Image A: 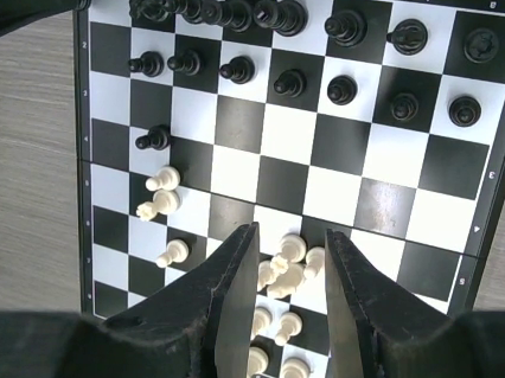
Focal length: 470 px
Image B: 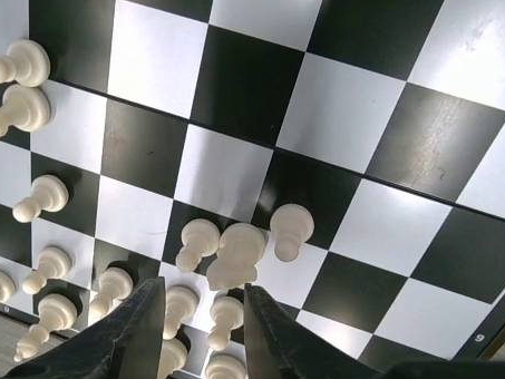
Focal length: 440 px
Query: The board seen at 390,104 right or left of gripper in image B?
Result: right
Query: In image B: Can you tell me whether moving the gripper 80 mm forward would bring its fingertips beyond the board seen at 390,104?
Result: yes
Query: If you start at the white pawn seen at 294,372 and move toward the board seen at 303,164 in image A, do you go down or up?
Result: up
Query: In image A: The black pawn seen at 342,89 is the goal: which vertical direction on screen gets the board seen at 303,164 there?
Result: up
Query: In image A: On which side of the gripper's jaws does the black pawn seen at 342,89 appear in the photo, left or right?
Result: right
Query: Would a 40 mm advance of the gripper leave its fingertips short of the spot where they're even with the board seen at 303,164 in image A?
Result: yes
